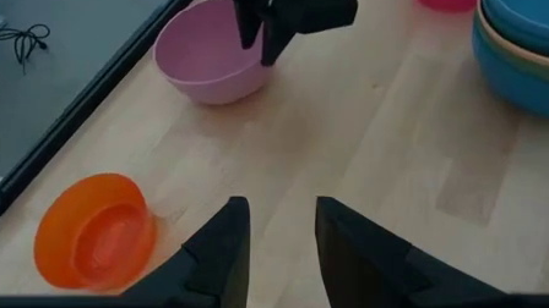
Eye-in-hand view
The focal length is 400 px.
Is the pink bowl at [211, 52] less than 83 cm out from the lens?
yep

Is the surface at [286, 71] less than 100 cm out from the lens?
yep

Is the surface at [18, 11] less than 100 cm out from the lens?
nope

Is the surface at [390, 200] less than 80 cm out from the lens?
yep

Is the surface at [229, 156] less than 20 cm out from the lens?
nope

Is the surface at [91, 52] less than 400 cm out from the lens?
yep

